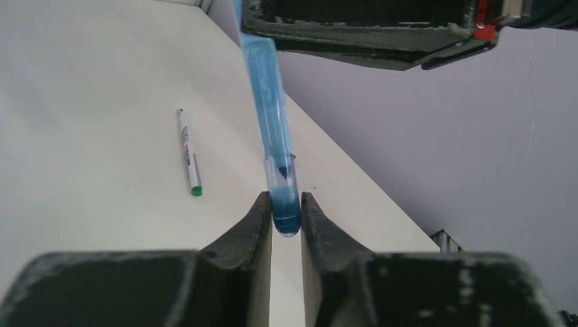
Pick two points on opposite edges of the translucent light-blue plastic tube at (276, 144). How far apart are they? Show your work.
Physical size: about 8.5 cm
Edges: (256, 36), (294, 235)
Apparent size = sqrt((294 - 256)^2 + (235 - 36)^2) = 203 px
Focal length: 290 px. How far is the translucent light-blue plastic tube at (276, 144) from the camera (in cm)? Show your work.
Depth = focal length * physical size / apparent size = 290 * 8.5 / 203 = 12.1 cm
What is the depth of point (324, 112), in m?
0.631
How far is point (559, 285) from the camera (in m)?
0.541
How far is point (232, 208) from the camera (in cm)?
32.9
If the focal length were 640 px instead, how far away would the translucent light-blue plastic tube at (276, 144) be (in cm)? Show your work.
Depth = focal length * physical size / apparent size = 640 * 8.5 / 203 = 26.8 cm
